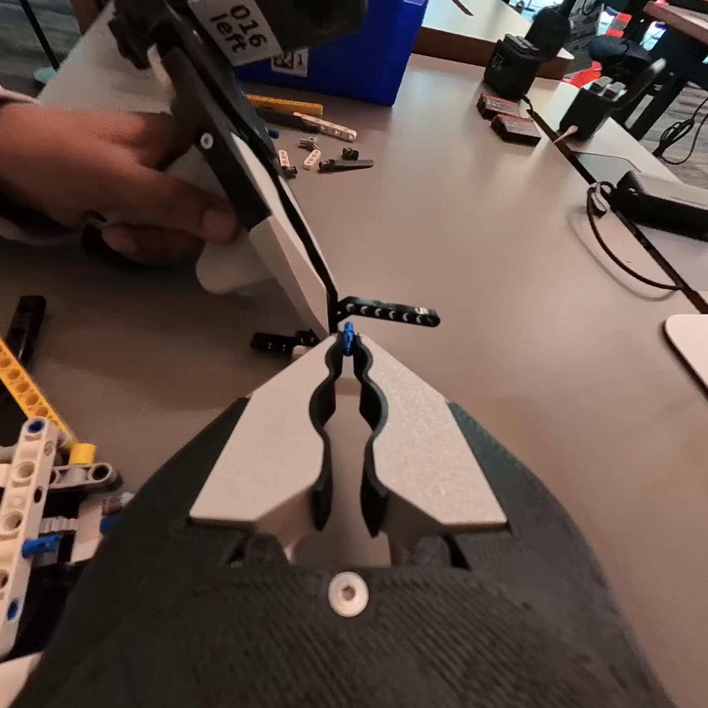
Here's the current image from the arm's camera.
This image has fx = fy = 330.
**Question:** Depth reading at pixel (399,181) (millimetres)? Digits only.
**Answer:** 336

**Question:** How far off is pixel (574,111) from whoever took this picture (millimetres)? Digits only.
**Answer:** 477

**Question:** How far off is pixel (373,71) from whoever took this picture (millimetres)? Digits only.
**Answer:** 396

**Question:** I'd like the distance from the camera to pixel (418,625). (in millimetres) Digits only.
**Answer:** 45

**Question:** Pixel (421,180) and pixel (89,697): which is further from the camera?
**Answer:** pixel (421,180)

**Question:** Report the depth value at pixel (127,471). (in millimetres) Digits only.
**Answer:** 148

